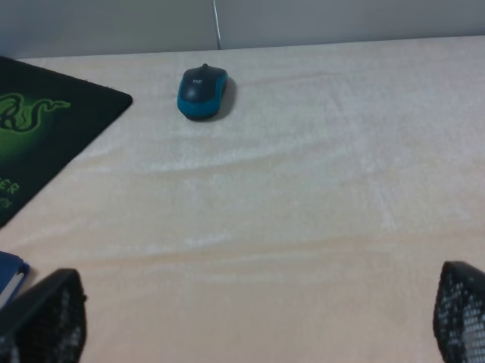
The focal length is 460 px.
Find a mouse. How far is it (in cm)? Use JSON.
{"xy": [202, 83], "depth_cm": 55.1}
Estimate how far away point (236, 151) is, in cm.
52.2
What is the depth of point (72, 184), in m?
0.509
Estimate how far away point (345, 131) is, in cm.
52.9
